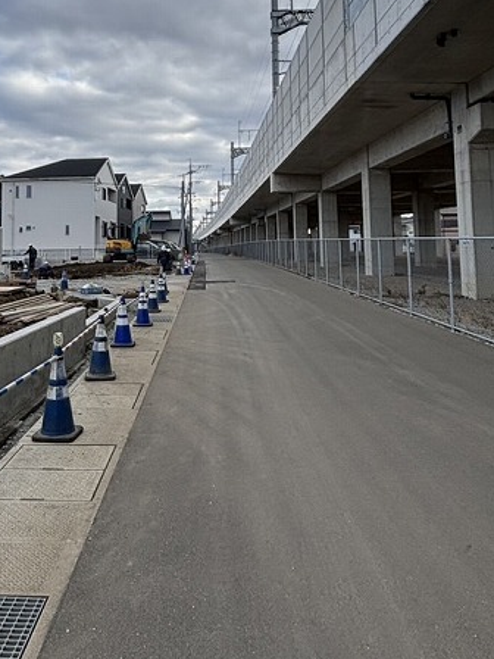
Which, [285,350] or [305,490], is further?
[285,350]

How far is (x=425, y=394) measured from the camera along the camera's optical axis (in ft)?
30.4

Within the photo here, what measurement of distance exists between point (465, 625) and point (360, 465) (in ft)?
8.31

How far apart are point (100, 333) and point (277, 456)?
4.36 m

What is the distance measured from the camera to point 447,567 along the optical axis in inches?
184

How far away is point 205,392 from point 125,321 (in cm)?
463

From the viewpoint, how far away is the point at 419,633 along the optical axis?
396 cm

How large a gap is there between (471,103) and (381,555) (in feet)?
61.3

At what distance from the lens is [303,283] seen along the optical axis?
32.3 metres

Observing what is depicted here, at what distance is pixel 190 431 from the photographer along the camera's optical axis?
7.68 metres

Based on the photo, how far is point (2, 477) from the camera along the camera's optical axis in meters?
6.18

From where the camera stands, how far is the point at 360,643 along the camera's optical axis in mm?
3852

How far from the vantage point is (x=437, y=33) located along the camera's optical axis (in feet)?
50.2

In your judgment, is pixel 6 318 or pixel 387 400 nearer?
pixel 387 400

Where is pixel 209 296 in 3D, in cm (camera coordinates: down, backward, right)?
(-130, -2603, -139)

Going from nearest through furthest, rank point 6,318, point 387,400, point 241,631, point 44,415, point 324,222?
1. point 241,631
2. point 44,415
3. point 387,400
4. point 6,318
5. point 324,222

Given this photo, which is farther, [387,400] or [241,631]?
[387,400]

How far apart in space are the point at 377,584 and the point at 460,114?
19688mm

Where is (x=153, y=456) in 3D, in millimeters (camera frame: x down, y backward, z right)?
(1100, -6836, -870)

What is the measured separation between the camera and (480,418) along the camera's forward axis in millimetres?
8114

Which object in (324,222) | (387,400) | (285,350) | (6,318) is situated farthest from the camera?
(324,222)

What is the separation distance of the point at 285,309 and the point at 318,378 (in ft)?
32.4

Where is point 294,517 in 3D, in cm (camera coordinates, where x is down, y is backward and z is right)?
(124, -540, 30)
